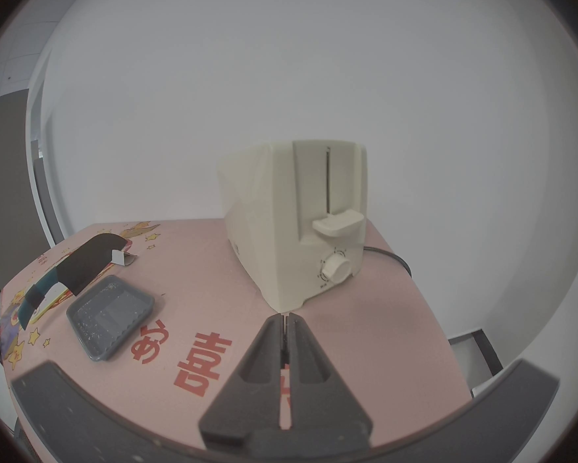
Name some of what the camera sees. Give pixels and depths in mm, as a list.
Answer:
- lever (337, 222): 141 mm

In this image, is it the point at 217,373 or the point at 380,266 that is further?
the point at 380,266

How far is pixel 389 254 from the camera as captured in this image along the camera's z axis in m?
0.237

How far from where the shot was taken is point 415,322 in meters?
0.139

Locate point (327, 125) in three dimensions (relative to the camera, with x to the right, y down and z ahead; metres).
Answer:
(0.081, -0.220, 0.317)

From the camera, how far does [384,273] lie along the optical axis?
21.1cm

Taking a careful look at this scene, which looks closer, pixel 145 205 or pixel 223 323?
pixel 223 323

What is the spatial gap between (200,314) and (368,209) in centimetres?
38.3

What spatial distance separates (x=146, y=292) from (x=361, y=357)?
0.274 m

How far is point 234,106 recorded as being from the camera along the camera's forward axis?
319mm

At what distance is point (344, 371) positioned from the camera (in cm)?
11.1

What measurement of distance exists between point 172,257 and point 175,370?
0.715ft

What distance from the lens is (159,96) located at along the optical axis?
31.0 cm

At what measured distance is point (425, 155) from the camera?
11.87 inches

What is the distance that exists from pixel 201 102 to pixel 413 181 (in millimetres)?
530

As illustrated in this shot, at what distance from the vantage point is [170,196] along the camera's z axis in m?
0.434

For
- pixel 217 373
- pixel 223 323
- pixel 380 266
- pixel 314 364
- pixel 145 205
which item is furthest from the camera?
pixel 145 205

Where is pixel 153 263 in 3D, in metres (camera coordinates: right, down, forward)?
(-0.246, 0.060, 0.258)
